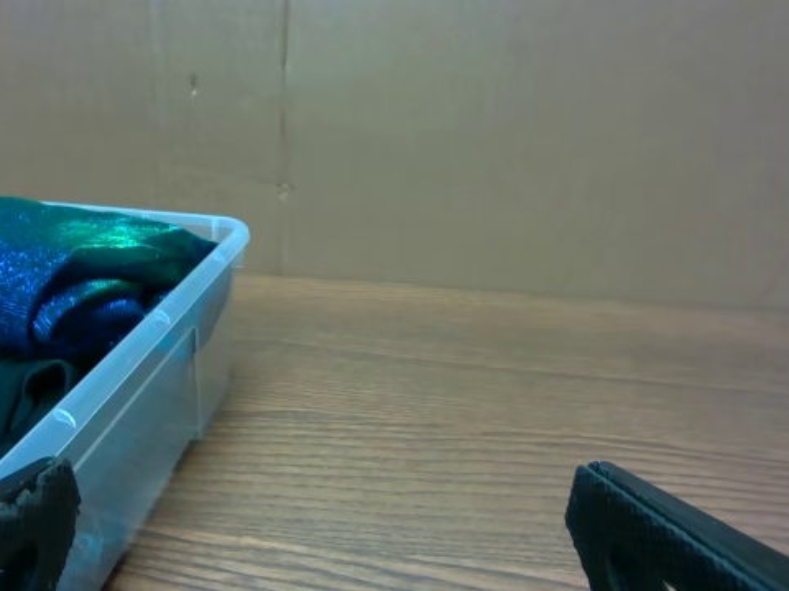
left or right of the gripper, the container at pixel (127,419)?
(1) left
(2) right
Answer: (1)
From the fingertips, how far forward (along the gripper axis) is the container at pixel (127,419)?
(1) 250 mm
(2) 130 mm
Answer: (2)
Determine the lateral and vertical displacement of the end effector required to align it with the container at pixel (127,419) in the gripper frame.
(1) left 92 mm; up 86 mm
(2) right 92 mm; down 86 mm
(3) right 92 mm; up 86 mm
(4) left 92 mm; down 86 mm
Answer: (4)
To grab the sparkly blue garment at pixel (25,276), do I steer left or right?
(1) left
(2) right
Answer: (1)
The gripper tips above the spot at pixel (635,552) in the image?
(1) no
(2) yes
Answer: (2)
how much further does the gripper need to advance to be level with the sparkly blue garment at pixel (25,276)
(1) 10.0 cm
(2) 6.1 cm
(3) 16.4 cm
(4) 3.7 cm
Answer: (3)
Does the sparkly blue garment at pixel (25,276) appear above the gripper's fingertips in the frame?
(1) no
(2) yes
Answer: (2)
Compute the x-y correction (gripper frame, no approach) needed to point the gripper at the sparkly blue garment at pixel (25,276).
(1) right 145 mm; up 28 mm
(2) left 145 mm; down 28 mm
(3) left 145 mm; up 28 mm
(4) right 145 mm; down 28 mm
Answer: (2)
